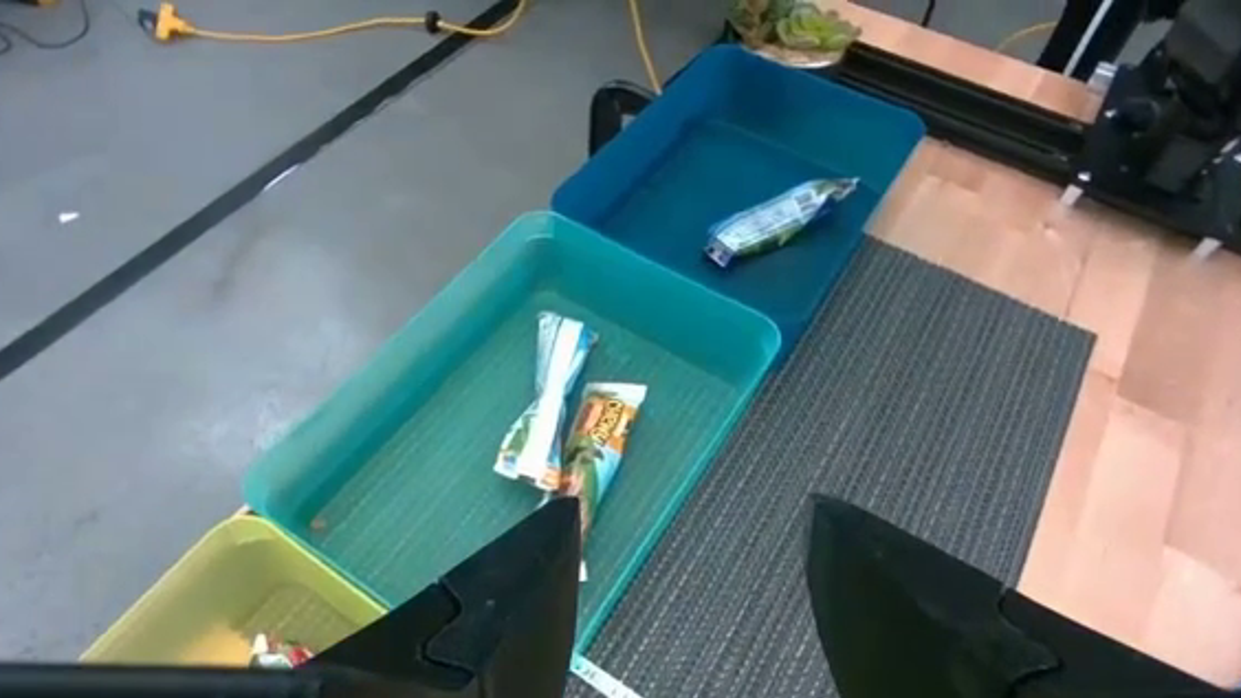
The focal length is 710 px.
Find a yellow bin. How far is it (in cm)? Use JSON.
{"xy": [245, 586], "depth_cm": 36.1}
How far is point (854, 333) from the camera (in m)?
0.508
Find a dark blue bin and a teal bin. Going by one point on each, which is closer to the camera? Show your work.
Dark blue bin: at (755, 128), depth ≈ 62.6 cm
Teal bin: at (377, 485), depth ≈ 42.0 cm
Comparison: 42.0 < 62.6
Answer: teal bin
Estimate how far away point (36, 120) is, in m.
1.894
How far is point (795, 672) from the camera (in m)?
0.374
